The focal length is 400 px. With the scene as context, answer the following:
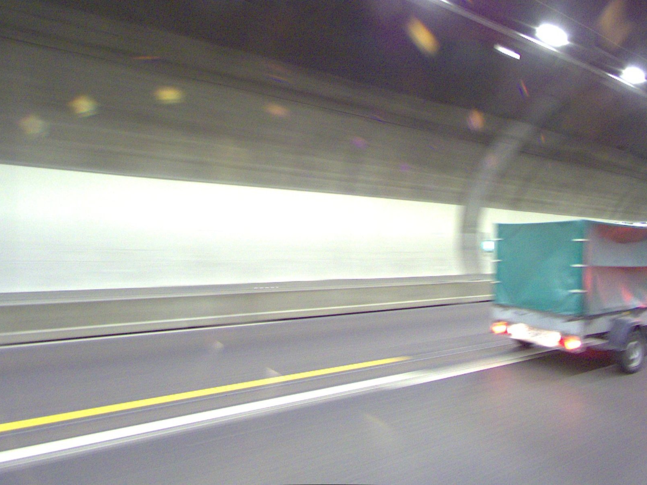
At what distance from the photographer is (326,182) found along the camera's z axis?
45.3 ft

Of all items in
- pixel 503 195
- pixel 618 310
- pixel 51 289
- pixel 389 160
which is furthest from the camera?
pixel 503 195

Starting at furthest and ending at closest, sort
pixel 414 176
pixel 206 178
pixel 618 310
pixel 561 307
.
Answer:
1. pixel 414 176
2. pixel 206 178
3. pixel 618 310
4. pixel 561 307

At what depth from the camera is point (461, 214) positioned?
701 inches

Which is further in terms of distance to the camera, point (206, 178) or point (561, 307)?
point (206, 178)

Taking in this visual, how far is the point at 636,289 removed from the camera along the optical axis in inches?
217

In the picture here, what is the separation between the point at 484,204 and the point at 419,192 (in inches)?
163

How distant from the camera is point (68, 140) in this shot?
9.96 m

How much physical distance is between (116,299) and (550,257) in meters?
9.88

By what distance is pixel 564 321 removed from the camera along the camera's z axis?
424 cm

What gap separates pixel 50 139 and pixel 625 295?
39.0 feet

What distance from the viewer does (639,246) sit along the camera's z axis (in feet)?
16.2

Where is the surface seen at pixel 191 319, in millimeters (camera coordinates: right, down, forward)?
(-2198, 1244, 6676)

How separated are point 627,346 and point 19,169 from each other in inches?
512

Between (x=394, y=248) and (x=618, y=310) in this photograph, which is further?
(x=394, y=248)

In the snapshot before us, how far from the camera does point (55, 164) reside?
1006cm

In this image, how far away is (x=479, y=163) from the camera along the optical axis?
1659 centimetres

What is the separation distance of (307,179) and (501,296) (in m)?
10.2

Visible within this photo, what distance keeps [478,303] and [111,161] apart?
10.0 m

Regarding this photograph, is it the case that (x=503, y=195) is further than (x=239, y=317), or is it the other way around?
(x=503, y=195)

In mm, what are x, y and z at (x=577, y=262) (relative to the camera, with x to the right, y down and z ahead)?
(2907, 215, 4490)

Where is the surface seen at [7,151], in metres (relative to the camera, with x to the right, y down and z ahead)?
(-7.40, -2.05, 9.49)

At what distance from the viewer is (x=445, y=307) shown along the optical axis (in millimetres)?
4499
